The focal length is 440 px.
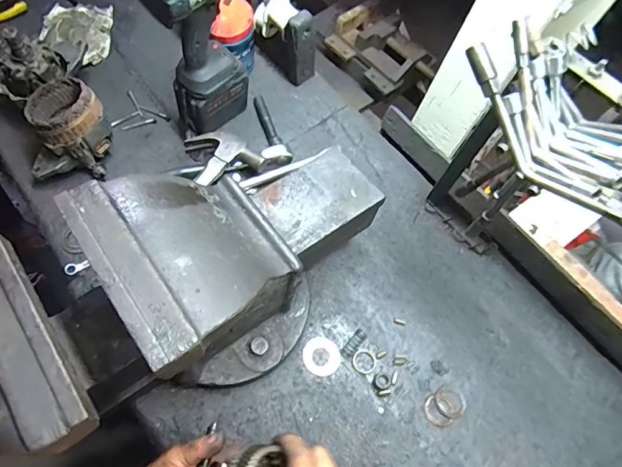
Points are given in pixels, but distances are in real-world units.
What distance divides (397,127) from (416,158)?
6.3 centimetres

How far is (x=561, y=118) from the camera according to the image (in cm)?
48.0

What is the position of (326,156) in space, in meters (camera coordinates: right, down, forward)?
(0.018, -0.104, 0.604)

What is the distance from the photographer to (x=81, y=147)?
66.1 centimetres

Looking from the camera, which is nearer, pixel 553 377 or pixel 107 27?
pixel 553 377

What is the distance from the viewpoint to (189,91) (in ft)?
2.21

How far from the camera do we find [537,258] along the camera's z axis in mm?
694

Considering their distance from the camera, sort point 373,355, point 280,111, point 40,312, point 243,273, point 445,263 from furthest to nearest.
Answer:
point 280,111 > point 445,263 > point 373,355 > point 243,273 > point 40,312

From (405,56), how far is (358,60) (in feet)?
0.36

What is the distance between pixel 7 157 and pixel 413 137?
70.1cm

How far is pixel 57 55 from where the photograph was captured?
0.70 metres

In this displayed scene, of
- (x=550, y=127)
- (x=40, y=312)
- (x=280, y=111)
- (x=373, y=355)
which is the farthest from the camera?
(x=280, y=111)

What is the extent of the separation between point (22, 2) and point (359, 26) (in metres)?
0.77

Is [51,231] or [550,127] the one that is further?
[51,231]

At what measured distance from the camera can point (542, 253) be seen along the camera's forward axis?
0.69 m

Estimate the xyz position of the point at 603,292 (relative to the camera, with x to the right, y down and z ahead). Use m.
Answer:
(0.480, 0.100, 0.814)

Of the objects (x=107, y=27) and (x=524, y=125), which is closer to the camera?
(x=524, y=125)

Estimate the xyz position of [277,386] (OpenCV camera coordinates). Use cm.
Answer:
(-4.9, 21.3, 60.1)

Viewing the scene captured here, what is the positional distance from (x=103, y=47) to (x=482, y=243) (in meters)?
0.78

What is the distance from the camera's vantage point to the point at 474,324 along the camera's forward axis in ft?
2.27

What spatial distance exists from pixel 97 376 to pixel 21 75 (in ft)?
1.71

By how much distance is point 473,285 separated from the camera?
0.72m

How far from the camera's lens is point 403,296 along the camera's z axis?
27.29 inches
